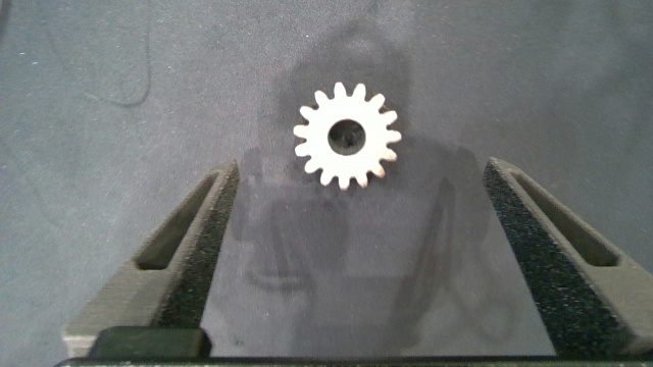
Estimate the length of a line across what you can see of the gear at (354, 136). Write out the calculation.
Actual size ~ 4.0 cm
Edge pixels: (298, 136), (400, 136)
Size in the image = 400 - 298 = 102 px
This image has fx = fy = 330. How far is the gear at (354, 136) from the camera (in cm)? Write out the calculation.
Distance from the camera = focal length * actual size / size in the image = 330 * 4.0 / 102 = 12.9 cm
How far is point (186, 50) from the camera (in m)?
0.145
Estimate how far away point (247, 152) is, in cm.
15.9
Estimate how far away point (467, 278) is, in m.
0.176
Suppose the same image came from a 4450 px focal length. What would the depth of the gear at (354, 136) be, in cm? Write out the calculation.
Distance from the camera = focal length * actual size / size in the image = 4450 * 4.0 / 102 = 174.5 cm
